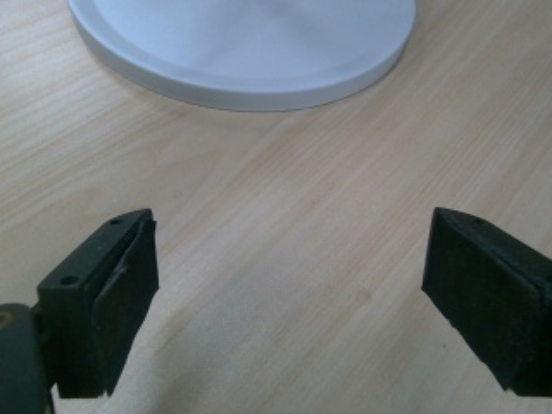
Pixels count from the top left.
[INFO] deeper object, the surface at (452, 319) vs the surface at (442, 59): The surface at (442, 59)
[INFO] real distance the surface at (409, 107) to the surface at (442, 59): 5cm
[INFO] sensor-to-surface at (347, 273) distance: 15cm
[INFO] Euclidean the surface at (347, 273)–the surface at (9, 135): 16cm
[INFO] range delta the surface at (69, 33) minus the surface at (9, 135): 4cm
